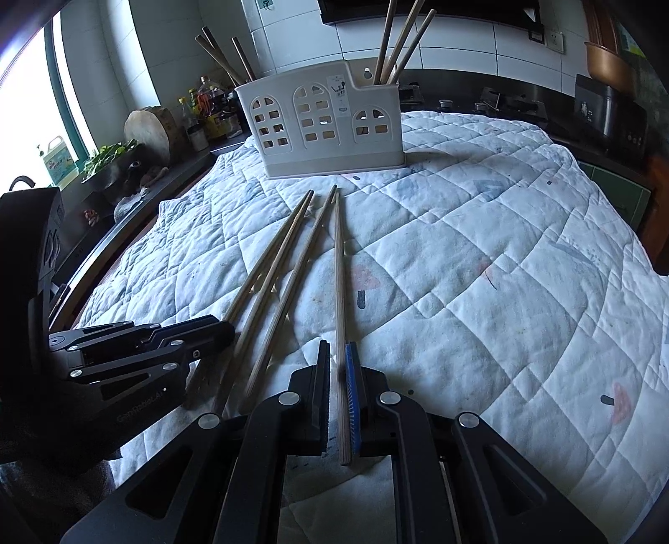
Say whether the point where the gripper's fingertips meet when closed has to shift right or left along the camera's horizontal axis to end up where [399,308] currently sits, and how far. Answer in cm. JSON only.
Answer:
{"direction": "right", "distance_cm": 4.0}

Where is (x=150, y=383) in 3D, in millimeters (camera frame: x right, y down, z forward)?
(-73, 39, 78)

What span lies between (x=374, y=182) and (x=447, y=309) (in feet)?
0.589

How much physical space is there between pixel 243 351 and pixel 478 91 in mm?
1184

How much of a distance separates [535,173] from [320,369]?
360 millimetres

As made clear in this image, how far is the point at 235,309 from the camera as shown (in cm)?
17.8

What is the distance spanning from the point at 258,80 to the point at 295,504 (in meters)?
0.373

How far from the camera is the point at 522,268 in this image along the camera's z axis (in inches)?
6.09

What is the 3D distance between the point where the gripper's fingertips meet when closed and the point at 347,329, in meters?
0.028

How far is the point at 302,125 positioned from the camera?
0.860 ft

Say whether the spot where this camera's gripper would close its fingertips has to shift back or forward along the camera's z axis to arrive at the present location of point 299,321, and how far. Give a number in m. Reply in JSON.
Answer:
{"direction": "forward", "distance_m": 0.035}

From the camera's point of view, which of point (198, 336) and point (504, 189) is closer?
point (198, 336)

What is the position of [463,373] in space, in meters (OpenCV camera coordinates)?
(0.069, 0.047, 0.120)

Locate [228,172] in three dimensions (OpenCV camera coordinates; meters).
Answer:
(-0.195, -0.210, 0.420)

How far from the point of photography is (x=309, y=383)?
0.292 feet

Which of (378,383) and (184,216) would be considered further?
(184,216)

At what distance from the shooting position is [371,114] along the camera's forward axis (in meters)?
0.240

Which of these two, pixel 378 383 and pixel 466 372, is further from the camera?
pixel 466 372

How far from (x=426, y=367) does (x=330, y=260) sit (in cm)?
10.7

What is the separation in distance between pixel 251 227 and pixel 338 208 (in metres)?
0.093

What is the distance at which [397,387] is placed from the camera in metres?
0.124

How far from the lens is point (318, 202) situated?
10.25 inches

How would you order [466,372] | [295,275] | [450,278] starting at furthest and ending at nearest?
[295,275] > [450,278] > [466,372]

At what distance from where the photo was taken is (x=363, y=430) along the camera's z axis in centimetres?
6.9

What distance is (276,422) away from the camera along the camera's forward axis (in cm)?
6.7

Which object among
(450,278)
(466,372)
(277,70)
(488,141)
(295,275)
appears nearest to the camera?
(466,372)

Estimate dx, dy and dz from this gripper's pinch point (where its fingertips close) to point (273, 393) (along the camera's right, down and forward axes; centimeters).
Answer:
(-3.5, 2.4, 0.4)
